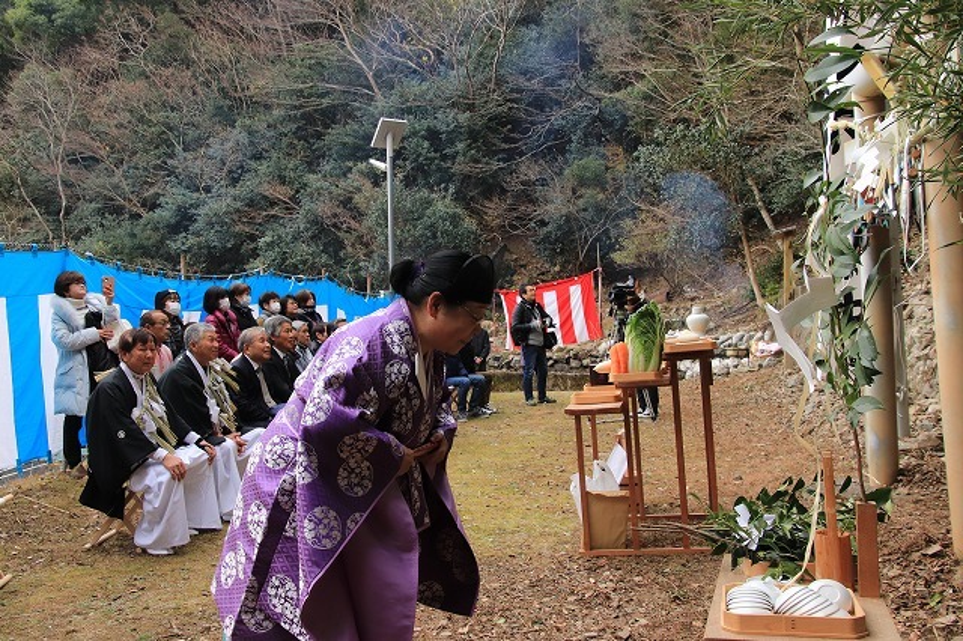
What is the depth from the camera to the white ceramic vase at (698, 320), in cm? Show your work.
Opposite edges: (697, 305), (697, 336)
True size across the line of sight ≈ 19.4 cm
Size in the image = 336 − 305 = 31 px
Focal length ≈ 880 px
Distance from the camera = focal length × true size ÷ size in the image = 880 × 19.4 ÷ 31 = 550.7 cm
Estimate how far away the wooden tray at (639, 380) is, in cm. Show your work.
Opposite edges: (610, 381), (669, 378)
True size across the line of sight ≈ 33.2 cm
Size in the image = √((669 − 610)² + (381 − 378)²) = 59 px
Distance from the camera = focal length × true size ÷ size in the image = 880 × 33.2 ÷ 59 = 495.2 cm
